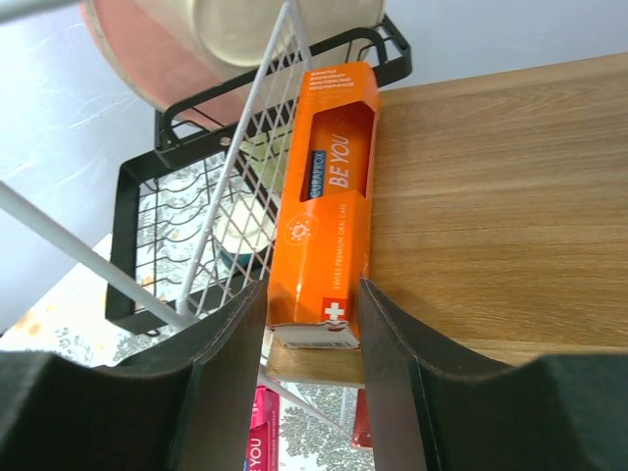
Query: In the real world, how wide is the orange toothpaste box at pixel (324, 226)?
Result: Approx. 4.1 cm.
